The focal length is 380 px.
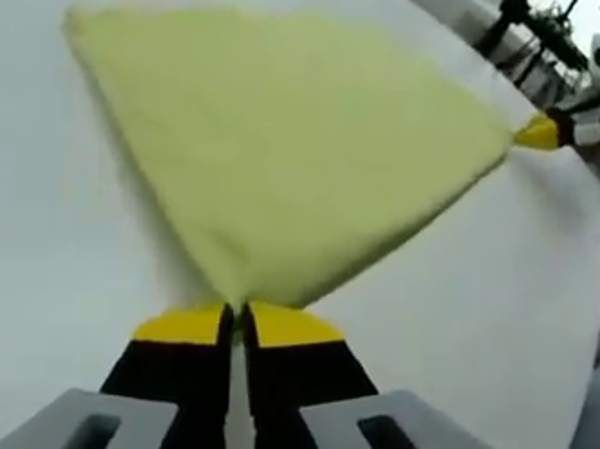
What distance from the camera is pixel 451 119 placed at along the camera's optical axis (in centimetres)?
33.2

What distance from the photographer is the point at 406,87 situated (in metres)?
0.330

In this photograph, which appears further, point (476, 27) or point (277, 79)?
point (476, 27)

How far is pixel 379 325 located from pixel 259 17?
270 mm

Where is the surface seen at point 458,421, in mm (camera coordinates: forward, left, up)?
(154, -78, -97)

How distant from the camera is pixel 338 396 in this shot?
3.01 inches

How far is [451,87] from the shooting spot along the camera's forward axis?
397mm

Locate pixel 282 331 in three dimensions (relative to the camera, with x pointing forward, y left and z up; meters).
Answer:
(0.101, 0.004, -0.029)

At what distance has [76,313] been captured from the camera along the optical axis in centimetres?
11.1

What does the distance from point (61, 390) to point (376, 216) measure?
165 mm

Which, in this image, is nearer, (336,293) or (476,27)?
(336,293)

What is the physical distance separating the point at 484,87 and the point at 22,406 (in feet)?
1.924

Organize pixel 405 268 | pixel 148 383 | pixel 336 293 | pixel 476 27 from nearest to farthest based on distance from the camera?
pixel 148 383 → pixel 336 293 → pixel 405 268 → pixel 476 27

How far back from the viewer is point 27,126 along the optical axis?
0.136m

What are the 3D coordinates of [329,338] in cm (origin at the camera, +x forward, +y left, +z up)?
(9.8, -0.8, -3.0)

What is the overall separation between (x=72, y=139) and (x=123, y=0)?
156 mm

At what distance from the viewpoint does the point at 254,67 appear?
239mm

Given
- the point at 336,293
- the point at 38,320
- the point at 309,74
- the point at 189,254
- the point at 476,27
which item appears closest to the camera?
the point at 38,320

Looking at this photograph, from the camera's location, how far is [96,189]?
13.9 centimetres

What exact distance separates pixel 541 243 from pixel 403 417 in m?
0.291

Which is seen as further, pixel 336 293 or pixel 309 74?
pixel 309 74

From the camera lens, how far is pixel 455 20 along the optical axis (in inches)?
75.43

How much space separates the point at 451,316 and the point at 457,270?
33 mm
